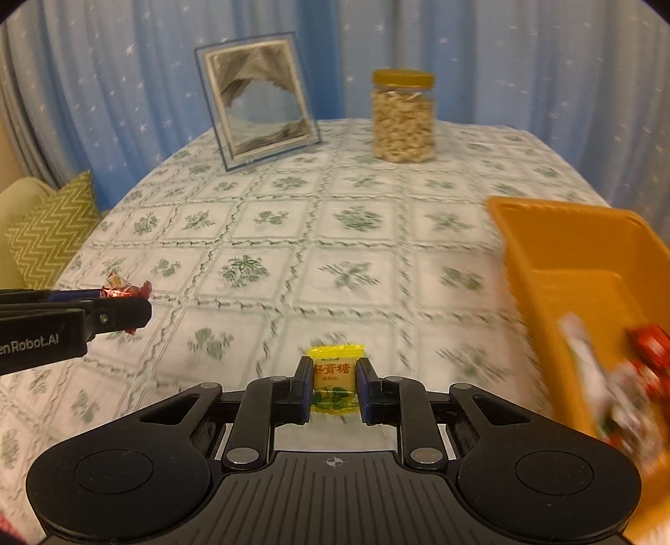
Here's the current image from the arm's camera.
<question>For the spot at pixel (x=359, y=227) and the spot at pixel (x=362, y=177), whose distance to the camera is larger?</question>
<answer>spot at pixel (x=362, y=177)</answer>
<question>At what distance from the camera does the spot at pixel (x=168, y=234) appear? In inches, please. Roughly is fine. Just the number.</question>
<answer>14</answer>
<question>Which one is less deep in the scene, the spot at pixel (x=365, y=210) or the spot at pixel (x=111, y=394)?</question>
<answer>spot at pixel (x=111, y=394)</answer>
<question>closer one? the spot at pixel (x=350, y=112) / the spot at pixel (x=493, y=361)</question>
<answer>spot at pixel (x=493, y=361)</answer>
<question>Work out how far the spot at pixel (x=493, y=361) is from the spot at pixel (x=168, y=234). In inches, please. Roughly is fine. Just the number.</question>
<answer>15</answer>
